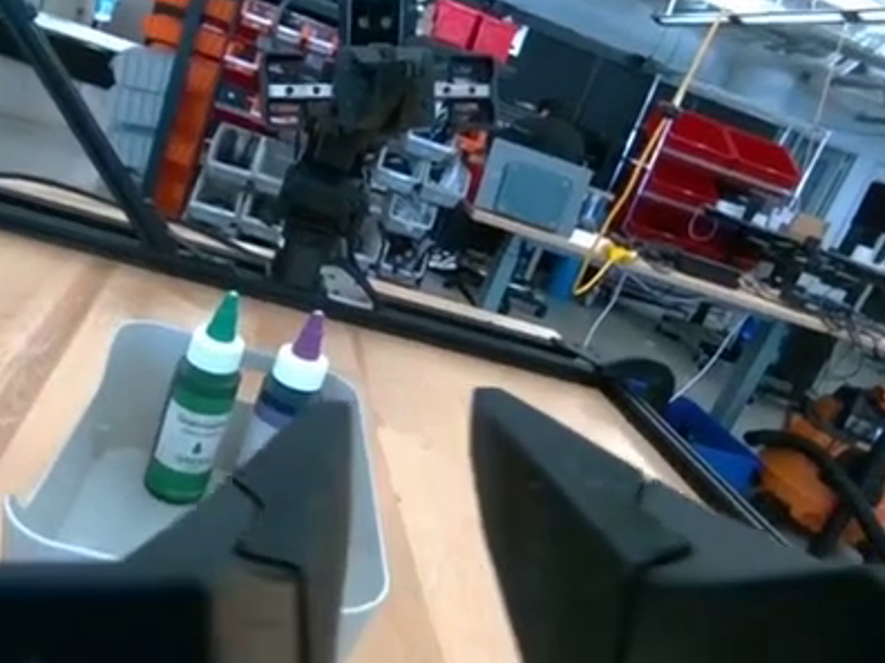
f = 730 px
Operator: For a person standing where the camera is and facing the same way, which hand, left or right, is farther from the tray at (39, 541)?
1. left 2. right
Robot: 2. right
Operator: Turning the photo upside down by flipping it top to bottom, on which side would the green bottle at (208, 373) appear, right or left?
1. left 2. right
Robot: 1. left
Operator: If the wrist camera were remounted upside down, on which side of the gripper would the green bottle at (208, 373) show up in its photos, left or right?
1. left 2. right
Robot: 2. right
